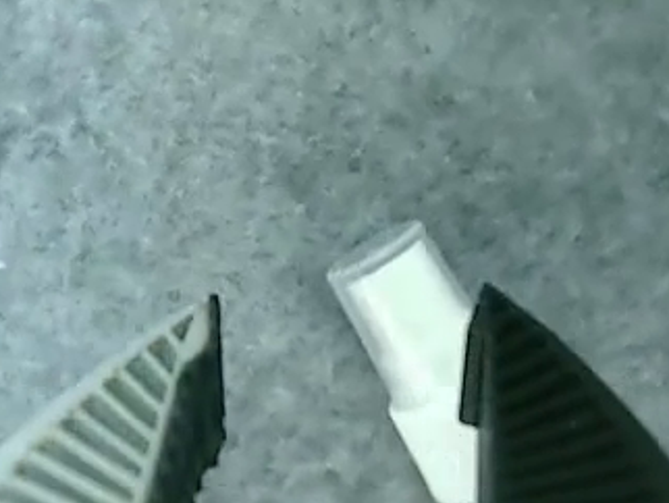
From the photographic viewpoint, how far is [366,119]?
155 millimetres

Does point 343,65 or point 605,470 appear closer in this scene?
point 605,470

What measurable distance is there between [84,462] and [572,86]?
0.098m

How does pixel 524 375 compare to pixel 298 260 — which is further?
pixel 298 260

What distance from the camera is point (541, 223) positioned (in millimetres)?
160

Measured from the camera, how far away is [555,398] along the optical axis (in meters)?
0.112

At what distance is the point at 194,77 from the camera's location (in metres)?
0.152

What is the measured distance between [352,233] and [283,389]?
0.032 metres

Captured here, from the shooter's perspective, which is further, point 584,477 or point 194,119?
point 194,119

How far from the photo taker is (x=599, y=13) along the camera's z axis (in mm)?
151

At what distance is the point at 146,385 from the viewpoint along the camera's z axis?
4.57 inches

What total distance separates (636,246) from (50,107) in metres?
0.101

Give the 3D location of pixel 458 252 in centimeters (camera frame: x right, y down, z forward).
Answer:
(2.1, 0.0, 16.1)

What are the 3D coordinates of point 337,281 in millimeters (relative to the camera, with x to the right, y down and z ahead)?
(1, 5, 157)

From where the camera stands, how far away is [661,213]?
16.0 cm

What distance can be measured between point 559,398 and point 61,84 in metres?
0.093

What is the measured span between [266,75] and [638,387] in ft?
0.281

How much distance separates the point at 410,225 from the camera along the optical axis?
0.156 m

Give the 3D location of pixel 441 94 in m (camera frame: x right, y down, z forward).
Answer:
(0.018, -0.026, 0.154)

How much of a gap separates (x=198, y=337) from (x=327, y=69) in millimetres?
52

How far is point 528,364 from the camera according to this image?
119 millimetres
